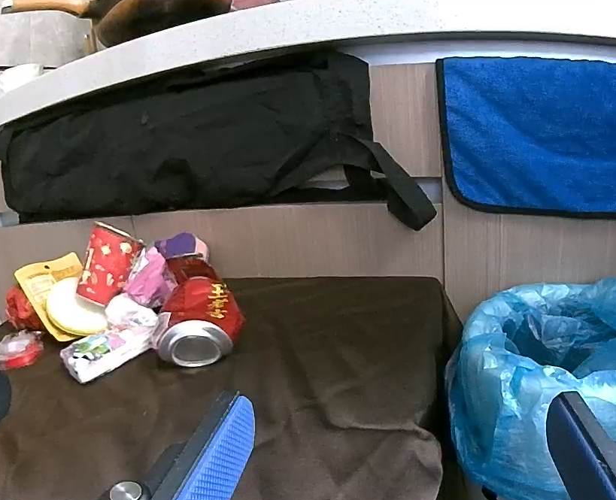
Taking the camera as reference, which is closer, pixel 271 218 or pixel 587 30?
pixel 587 30

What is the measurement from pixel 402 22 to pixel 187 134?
29.3 cm

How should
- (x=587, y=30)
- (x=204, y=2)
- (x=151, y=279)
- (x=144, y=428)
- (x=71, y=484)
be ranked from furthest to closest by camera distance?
(x=204, y=2), (x=151, y=279), (x=587, y=30), (x=144, y=428), (x=71, y=484)

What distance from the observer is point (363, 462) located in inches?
10.49

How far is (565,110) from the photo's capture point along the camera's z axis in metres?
0.411

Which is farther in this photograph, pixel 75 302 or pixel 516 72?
pixel 75 302

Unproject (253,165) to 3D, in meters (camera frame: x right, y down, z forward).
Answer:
(-0.067, -0.101, 0.553)

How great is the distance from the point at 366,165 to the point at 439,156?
0.082 metres

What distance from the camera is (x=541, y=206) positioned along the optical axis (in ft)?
1.474

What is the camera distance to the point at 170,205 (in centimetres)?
61.6

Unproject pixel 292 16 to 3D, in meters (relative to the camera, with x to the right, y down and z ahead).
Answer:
(-0.027, -0.257, 0.469)

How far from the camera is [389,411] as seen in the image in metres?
0.310

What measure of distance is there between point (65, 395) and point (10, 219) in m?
0.583

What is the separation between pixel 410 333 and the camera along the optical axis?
41.5cm

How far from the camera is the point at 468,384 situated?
1.180 feet

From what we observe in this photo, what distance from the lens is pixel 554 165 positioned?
431 mm

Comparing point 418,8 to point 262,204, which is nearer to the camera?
point 418,8

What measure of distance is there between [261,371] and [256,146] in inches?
10.84

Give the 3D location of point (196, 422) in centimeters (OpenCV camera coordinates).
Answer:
(-8.8, 12.7, 32.6)

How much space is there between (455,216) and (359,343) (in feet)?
0.629

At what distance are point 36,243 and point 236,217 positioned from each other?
447 mm

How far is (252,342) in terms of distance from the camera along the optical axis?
0.438 metres

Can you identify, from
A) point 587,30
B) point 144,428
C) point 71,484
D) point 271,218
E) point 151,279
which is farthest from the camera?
point 271,218
